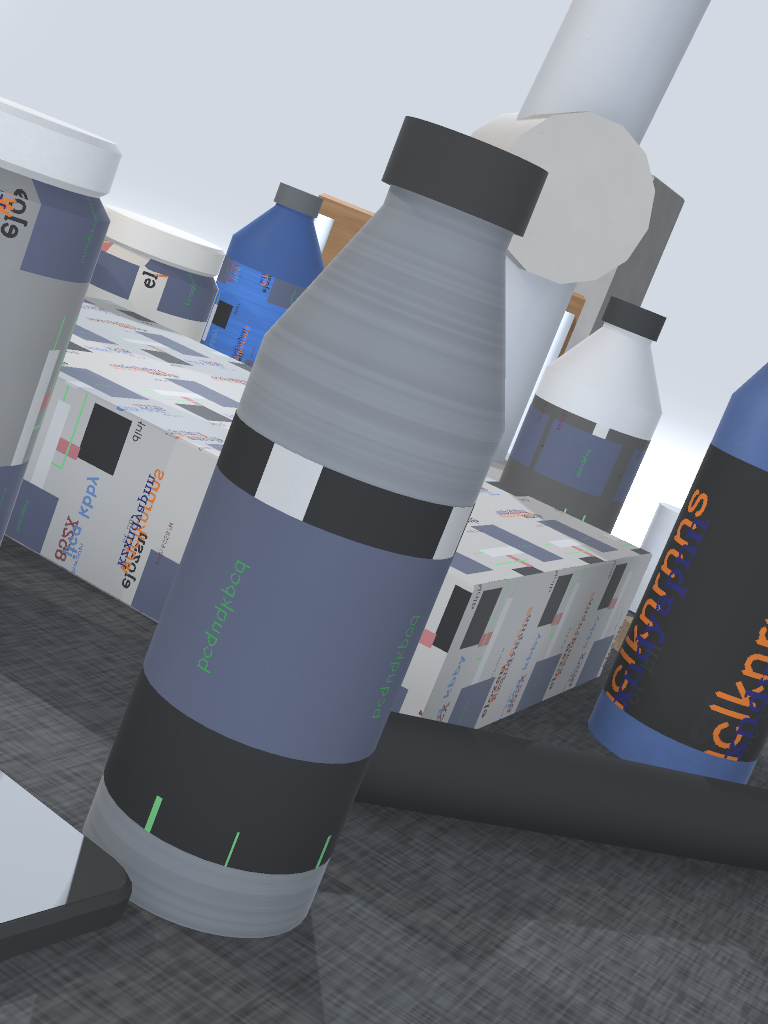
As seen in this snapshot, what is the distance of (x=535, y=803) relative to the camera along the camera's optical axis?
1.237 ft

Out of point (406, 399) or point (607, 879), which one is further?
point (607, 879)

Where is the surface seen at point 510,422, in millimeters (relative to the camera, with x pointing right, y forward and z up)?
(74, 825, 53)

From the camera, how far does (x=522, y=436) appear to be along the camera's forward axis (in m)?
0.714

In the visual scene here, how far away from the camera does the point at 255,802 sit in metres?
0.274

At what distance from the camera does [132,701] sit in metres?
0.289

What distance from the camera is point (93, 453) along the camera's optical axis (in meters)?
0.452

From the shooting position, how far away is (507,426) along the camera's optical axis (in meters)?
0.824

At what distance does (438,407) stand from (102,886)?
0.110 meters

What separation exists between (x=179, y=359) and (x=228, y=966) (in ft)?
1.178

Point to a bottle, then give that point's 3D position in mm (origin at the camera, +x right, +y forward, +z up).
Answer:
(591, 420), at (102, 689, 45)

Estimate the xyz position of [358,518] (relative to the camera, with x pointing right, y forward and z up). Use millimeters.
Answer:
(-5, 262, -1)

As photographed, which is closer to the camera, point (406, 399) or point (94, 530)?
point (406, 399)

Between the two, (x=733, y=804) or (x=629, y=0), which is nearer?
(x=733, y=804)

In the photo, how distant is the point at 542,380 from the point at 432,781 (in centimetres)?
38.3

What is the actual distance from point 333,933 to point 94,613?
0.164 metres

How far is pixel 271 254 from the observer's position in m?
0.883

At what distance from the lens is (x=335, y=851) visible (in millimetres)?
337
